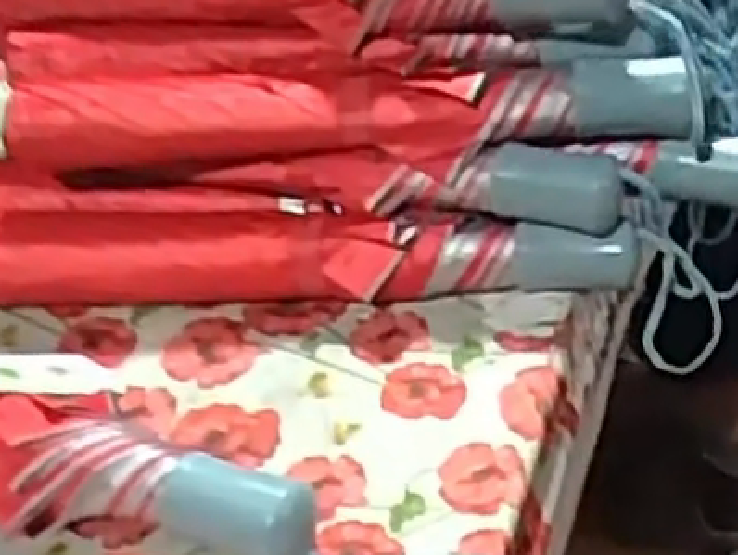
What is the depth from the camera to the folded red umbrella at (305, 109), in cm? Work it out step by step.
Opposite edges: (4, 130), (689, 101)
Actual size across the view ~ 33.6 cm
Size in the image = sqrt((689 - 4)**2 + (130 - 101)**2) = 686 px
Focal length ~ 1240 px
Distance from the camera = focal length * actual size / size in the image = 1240 * 33.6 / 686 = 60.7 cm
